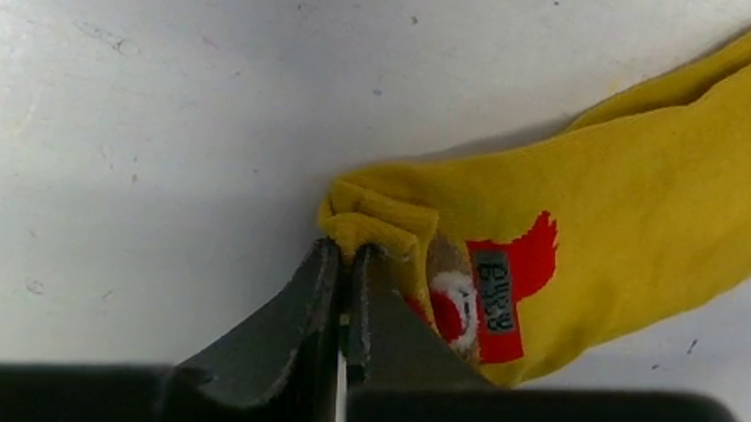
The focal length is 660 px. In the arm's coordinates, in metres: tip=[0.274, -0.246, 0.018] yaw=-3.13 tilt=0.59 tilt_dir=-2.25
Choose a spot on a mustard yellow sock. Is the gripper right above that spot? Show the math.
Mustard yellow sock: pixel (684, 193)
Going straight down, the gripper lands at: (336, 236)
Error right in the image ≈ 0.098 m
Error up in the image ≈ -0.001 m
Image right, in the arm's axes = (cos(yaw), sin(yaw)) = (cos(-3.13), sin(-3.13)) = (-1.000, -0.012)
Image up, in the arm's axes = (-sin(yaw), cos(yaw)) = (0.012, -1.000)
Move = error right × image right + error up × image up = 0.098 × (-1.000, -0.012) + (-0.001) × (0.012, -1.000) = (-0.098, 0.000) m
New position = tip + move = (0.274, -0.246) + (-0.098, 0.000) = (0.176, -0.246) m
Length of the move = √((-0.098)² + 0.000²) = 0.098 m
Lined up (within 0.02 m)? 0.098 ≥ 0.02, so no
